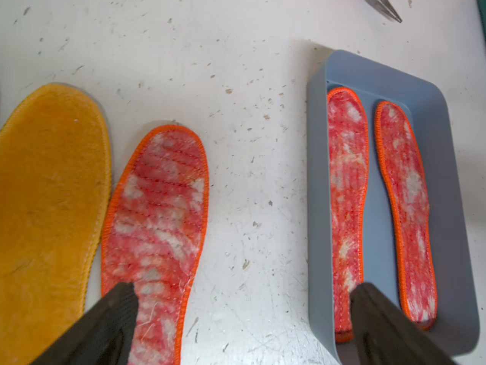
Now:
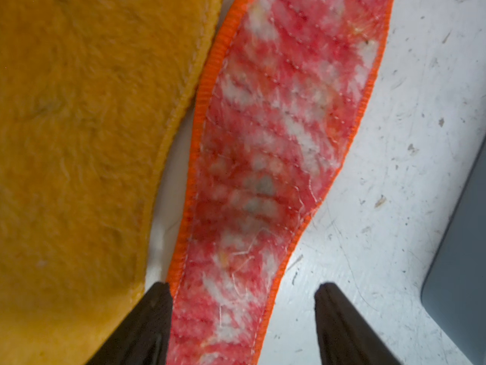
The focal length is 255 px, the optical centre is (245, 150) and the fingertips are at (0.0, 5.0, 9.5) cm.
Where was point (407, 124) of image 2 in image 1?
[246, 211]
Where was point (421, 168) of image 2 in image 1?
[268, 234]
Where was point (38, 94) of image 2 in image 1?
[17, 259]
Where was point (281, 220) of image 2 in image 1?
[169, 294]
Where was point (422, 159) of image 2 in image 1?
[266, 229]
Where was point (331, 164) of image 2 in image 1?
[192, 249]
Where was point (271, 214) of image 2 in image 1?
[161, 292]
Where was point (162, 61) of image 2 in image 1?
[81, 225]
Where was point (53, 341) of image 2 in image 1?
out of view
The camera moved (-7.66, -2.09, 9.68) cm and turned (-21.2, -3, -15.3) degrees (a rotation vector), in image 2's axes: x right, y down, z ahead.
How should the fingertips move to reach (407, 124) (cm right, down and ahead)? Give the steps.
Match in image 1: (246, 211)
Lens distortion: small
With the camera's turn undone = (246, 211) rotated by (21.2, 3, 15.3) degrees = (256, 116)
Parallax in x = 256 - 407 = -151 px
Pixels from centre = 256 - 245 = 11 px
Depth = (focal length * move right - pixels from centre * move ahead) / parallax = (255 * (-7.66) - 11 * 9.68) / (-151) = (-1953.3 - 106.48) / (-151) = -2059.78 / (-151) = 13.6 cm
Right of the camera = (x - centre x) * depth / focal length = (407 - 245) * 13.6 / 255 = 8.6 cm
Down from the camera = (y - centre y) * depth / focal length = (124 - 150) * 13.6 / 255 = -1.4 cm
From the fingertips = (right, down, depth) - fingertips = (8.6, -1.4, 13.6) - (0.0, 5.0, 9.5) = (8.6, -6.4, 4.1) cm
Would closing now pinch that exact spot? no
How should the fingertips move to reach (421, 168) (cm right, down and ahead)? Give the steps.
Match in image 1: (268, 234)
Lens distortion: small
With the camera's turn undone = (268, 234) rotated by (21.2, 3, 15.3) degrees = (270, 143)
Parallax in x = 270 - 421 = -151 px
Pixels from centre = 270 - 245 = 25 px
Depth = (focal length * move right - pixels from centre * move ahead) / parallax = (255 * (-7.66) - 25 * 9.68) / (-151) = (-1953.3 - 242) / (-151) = -2195.3 / (-151) = 14.5 cm
Right of the camera = (x - centre x) * depth / focal length = (421 - 245) * 14.5 / 255 = 10.0 cm
Down from the camera = (y - centre y) * depth / focal length = (168 - 150) * 14.5 / 255 = 1.0 cm
From the fingertips = (right, down, depth) - fingertips = (10.0, 1.0, 14.5) - (0.0, 5.0, 9.5) = (10.0, -4.0, 5.0) cm
Would closing now pinch that exact spot? no
